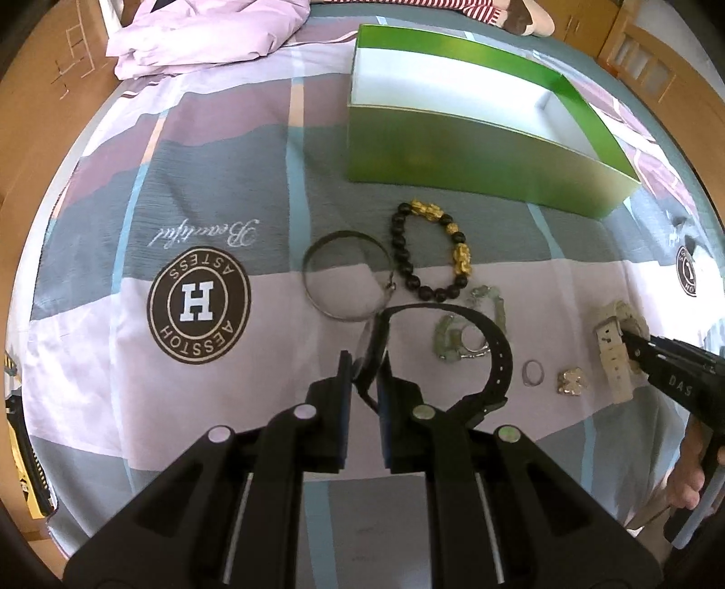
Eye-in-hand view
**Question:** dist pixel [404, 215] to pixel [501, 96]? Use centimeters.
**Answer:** 26.6

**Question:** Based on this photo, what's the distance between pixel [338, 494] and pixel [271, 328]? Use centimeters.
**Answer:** 10.9

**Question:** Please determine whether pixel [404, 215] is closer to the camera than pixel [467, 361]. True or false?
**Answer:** False.

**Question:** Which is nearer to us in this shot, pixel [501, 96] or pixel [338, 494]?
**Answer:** pixel [338, 494]

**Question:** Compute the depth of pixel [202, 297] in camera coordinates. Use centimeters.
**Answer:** 16.5

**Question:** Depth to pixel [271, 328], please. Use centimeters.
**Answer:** 16.2

